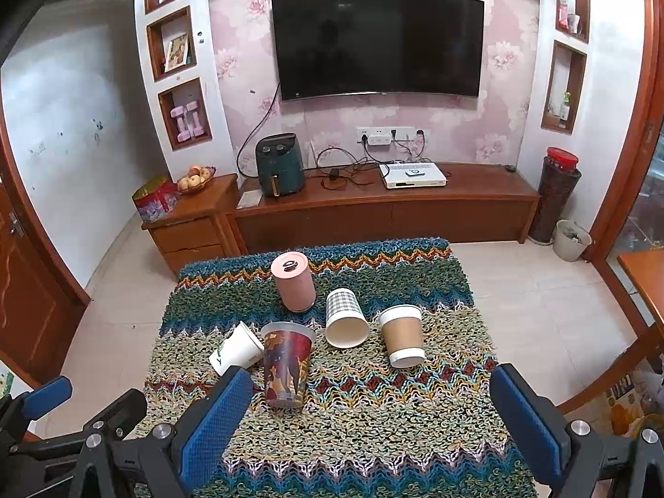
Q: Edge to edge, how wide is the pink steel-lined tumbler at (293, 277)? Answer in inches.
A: 2.5 inches.
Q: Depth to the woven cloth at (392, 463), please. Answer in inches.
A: 13.6 inches.
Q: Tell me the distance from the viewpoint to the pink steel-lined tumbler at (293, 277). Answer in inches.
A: 18.0 inches.
